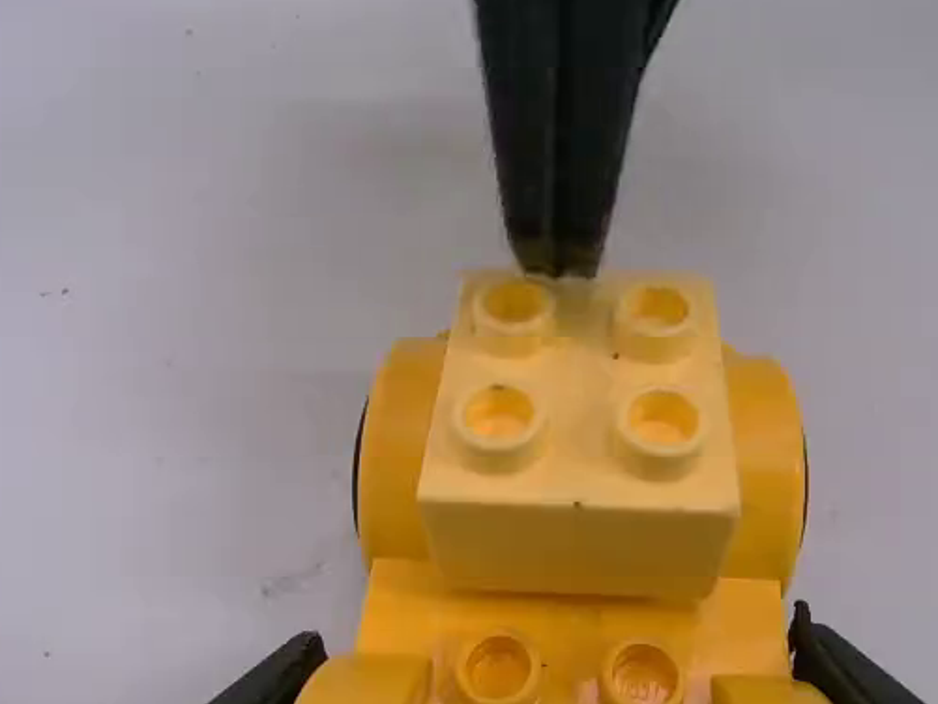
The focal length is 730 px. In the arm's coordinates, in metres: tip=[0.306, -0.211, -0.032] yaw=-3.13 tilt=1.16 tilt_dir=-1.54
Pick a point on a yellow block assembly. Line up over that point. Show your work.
Yellow block assembly: pixel (577, 553)
Where the gripper would land: (560, 669)
Offset right in the picture ≈ 0.003 m
Offset up in the picture ≈ 0.002 m
Picture right, in the arm's axes = (cos(yaw), sin(yaw)) = (cos(-3.13), sin(-3.13)) = (-1.000, -0.012)
Picture up, in the arm's axes = (-sin(yaw), cos(yaw)) = (0.012, -1.000)
Move = offset right · picture right + offset up · picture up = 0.003 · (-1.000, -0.012) + 0.002 · (0.012, -1.000) = (-0.003, -0.002) m
Goal = tip + move = (0.306, -0.211) + (-0.003, -0.002) = (0.303, -0.213) m
Distance to move = √((-0.003)² + (-0.002)²) = 0.004 m
Lined up to begin with (within 0.02 m)? 0.004 < 0.02, so yes
